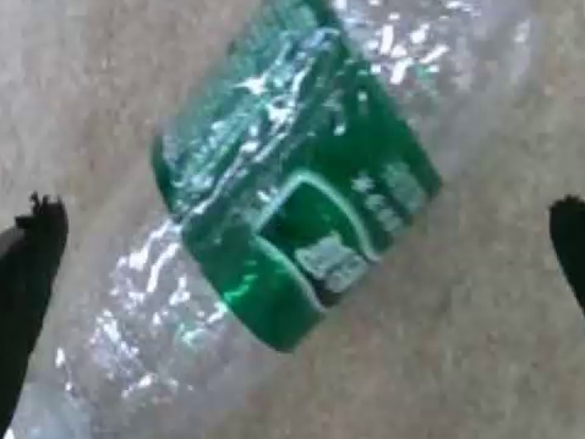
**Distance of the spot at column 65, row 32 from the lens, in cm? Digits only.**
19.8

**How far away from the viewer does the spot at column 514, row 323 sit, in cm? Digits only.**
19.3

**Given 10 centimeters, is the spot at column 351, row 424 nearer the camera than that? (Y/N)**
N

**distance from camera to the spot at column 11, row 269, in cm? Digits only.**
9.9

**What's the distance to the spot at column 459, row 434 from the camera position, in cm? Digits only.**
19.7

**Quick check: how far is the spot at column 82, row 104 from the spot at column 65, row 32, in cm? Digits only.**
1.9

